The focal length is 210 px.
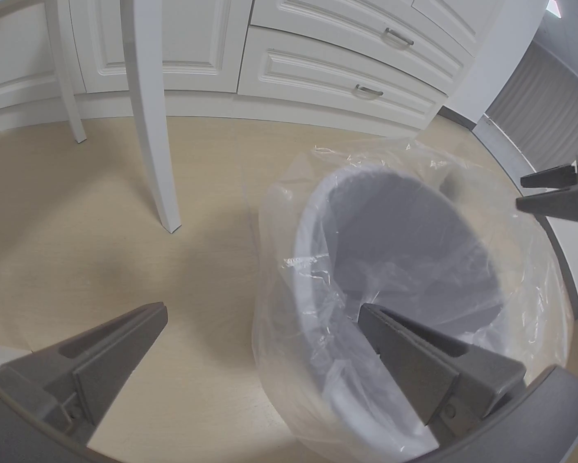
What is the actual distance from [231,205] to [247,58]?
356 millimetres

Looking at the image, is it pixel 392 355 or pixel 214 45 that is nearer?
pixel 392 355

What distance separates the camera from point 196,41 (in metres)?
0.32

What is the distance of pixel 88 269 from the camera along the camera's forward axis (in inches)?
9.84

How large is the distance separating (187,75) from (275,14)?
0.25m

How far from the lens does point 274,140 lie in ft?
1.80

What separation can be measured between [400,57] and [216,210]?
0.66 meters

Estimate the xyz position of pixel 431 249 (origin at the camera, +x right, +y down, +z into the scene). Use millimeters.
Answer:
(157, 23, 216)

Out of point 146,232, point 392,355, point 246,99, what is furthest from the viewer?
point 246,99

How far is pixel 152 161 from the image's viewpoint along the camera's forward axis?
7.68 inches

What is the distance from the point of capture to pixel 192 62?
363mm

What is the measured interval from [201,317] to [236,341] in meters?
0.06

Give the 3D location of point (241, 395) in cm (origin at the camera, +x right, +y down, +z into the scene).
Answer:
(-5.8, 23.2, 25.5)

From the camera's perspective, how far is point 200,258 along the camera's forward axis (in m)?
0.33

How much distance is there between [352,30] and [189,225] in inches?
23.35

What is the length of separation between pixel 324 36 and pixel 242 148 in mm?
352

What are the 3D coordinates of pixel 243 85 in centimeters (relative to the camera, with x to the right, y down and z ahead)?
(-11.0, -37.1, 45.7)

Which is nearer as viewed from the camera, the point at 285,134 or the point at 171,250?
the point at 171,250

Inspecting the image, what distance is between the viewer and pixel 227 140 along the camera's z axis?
1.616 ft

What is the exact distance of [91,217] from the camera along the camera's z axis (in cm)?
28.5

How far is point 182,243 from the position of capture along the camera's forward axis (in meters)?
0.33

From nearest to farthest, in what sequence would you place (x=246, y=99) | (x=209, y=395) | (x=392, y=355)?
(x=392, y=355) < (x=209, y=395) < (x=246, y=99)
